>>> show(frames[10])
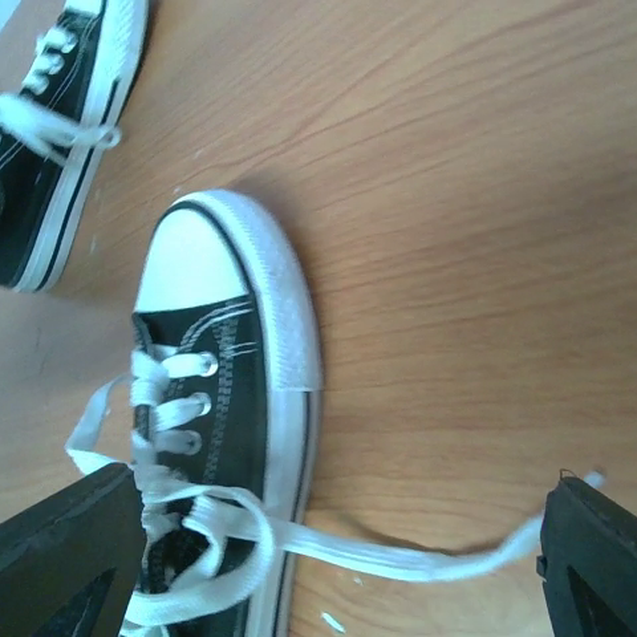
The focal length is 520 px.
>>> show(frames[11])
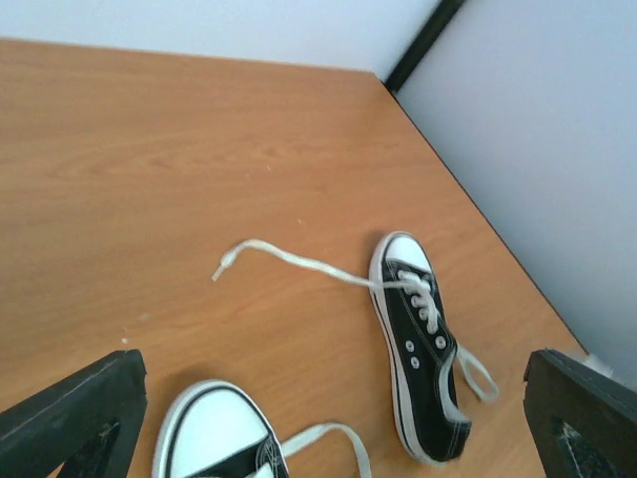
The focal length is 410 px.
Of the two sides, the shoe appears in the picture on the right.
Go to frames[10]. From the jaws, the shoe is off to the left as seen in the photo.
